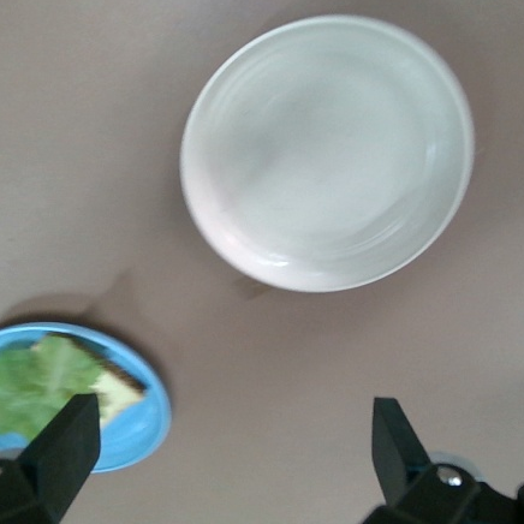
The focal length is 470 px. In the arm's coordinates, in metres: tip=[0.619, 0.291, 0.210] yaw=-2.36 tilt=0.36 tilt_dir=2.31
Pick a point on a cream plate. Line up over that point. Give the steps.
Cream plate: pixel (328, 154)
Where the gripper would land: (257, 188)
Error right in the picture ≈ 0.052 m
Error up in the picture ≈ 0.026 m
Picture right, in the arm's axes = (cos(yaw), sin(yaw)) = (cos(-2.36), sin(-2.36)) = (-0.710, -0.704)
Picture up, in the arm's axes = (-sin(yaw), cos(yaw)) = (0.704, -0.710)
Move = error right × picture right + error up × picture up = 0.052 × (-0.710, -0.704) + 0.026 × (0.704, -0.710) = (-0.019, -0.055) m
Target = tip + move = (0.619, 0.291) + (-0.019, -0.055) = (0.600, 0.236) m
Length of the move = √((-0.019)² + (-0.055)²) = 0.058 m
Lined up already (within 0.02 m)? 0.058 ≥ 0.02, so no
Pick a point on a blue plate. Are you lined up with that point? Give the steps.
Blue plate: pixel (132, 436)
Where the gripper would land: (257, 188)
Error right in the picture ≈ -0.135 m
Error up in the picture ≈ -0.273 m
Picture right, in the arm's axes = (cos(yaw), sin(yaw)) = (cos(-2.36), sin(-2.36)) = (-0.710, -0.704)
Picture up, in the arm's axes = (-sin(yaw), cos(yaw)) = (0.704, -0.710)
Move = error right × picture right + error up × picture up = -0.135 × (-0.710, -0.704) + (-0.273) × (0.704, -0.710) = (-0.096, 0.289) m
Target = tip + move = (0.619, 0.291) + (-0.096, 0.289) = (0.523, 0.580) m
Length of the move = √((-0.096)² + 0.289²) = 0.305 m
Lined up (within 0.02 m)? 0.305 ≥ 0.02, so no
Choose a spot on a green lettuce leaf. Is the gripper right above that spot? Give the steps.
Green lettuce leaf: pixel (21, 388)
Where the gripper would land: (257, 188)
Error right in the picture ≈ -0.216 m
Error up in the picture ≈ -0.183 m
Picture right, in the arm's axes = (cos(yaw), sin(yaw)) = (cos(-2.36), sin(-2.36)) = (-0.710, -0.704)
Picture up, in the arm's axes = (-sin(yaw), cos(yaw)) = (0.704, -0.710)
Move = error right × picture right + error up × picture up = -0.216 × (-0.710, -0.704) + (-0.183) × (0.704, -0.710) = (0.025, 0.282) m
Target = tip + move = (0.619, 0.291) + (0.025, 0.282) = (0.644, 0.573) m
Length of the move = √(0.025² + 0.282²) = 0.283 m
Lined up (within 0.02 m)? 0.283 ≥ 0.02, so no
